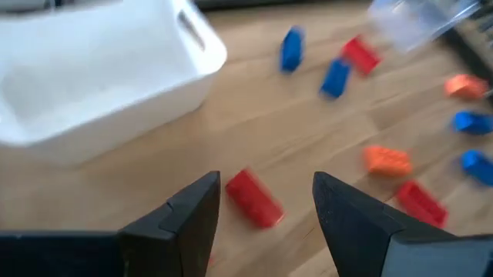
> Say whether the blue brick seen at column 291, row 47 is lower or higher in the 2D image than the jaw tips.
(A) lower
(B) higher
(B) higher
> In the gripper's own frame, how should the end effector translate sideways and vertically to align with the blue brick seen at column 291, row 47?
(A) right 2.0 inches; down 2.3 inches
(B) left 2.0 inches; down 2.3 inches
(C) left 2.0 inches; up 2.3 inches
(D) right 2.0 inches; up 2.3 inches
(D) right 2.0 inches; up 2.3 inches
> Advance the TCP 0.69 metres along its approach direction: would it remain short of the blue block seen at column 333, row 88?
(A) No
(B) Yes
(A) No
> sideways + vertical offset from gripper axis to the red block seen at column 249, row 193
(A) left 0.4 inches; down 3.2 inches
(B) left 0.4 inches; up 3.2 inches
(A) left 0.4 inches; down 3.2 inches
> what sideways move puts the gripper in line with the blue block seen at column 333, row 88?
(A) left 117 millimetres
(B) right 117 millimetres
(B) right 117 millimetres
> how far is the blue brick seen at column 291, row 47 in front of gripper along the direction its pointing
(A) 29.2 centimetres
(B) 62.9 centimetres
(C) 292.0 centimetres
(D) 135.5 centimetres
(A) 29.2 centimetres
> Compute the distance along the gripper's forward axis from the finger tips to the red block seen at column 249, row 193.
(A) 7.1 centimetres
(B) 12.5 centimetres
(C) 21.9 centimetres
(B) 12.5 centimetres
